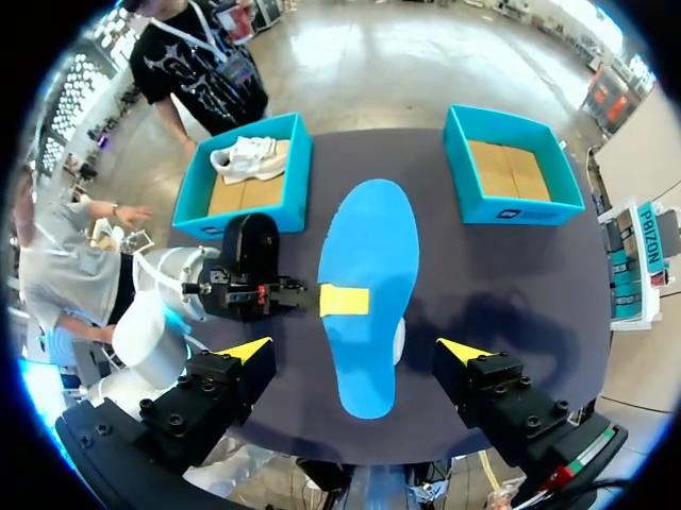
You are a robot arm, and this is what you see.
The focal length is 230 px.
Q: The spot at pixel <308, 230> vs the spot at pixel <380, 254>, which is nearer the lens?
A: spot at pixel <380, 254>
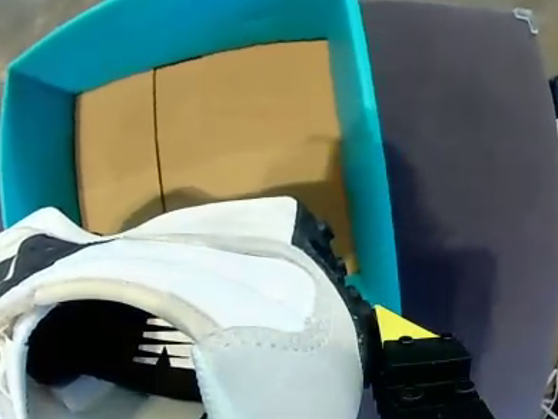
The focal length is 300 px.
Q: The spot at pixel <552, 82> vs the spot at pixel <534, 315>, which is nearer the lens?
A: spot at pixel <534, 315>
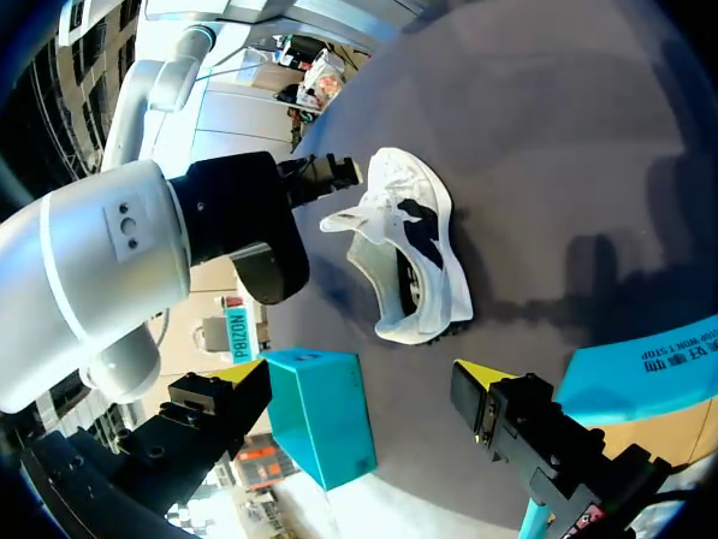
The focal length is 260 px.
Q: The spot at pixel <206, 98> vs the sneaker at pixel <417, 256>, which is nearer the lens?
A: sneaker at pixel <417, 256>
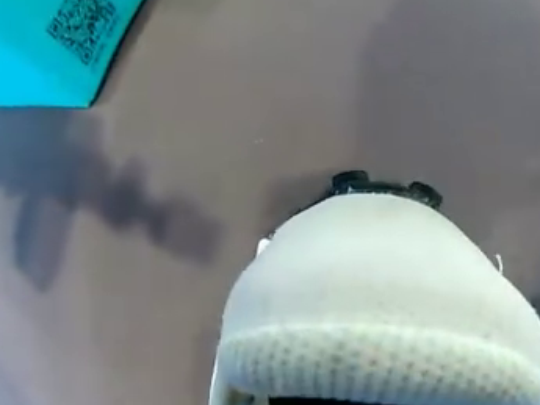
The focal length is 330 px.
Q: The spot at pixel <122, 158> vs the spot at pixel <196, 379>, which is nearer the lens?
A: spot at pixel <196, 379>
